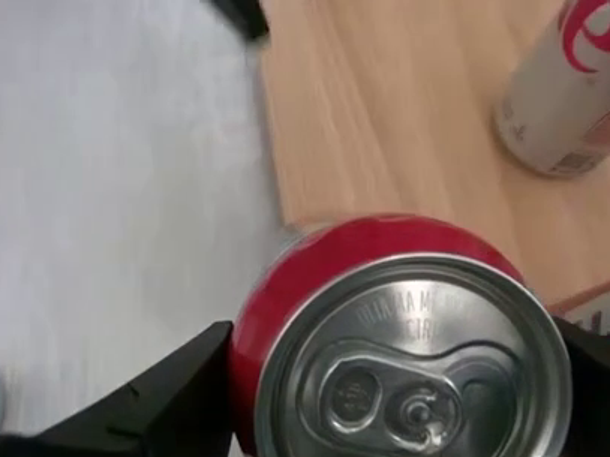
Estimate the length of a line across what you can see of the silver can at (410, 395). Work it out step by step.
Physical size ≈ 5.5 cm
Edge pixels: (258, 395), (570, 395)
Apparent size = 570 - 258 = 312 px
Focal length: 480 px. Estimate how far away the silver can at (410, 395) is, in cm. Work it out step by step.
Depth = focal length · physical size / apparent size = 480 · 5.5 / 312 = 8.5 cm
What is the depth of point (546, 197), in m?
0.266
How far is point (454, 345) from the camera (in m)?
0.085
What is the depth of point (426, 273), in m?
0.084
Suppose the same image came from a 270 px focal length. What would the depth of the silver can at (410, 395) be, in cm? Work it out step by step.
Depth = focal length · physical size / apparent size = 270 · 5.5 / 312 = 4.8 cm
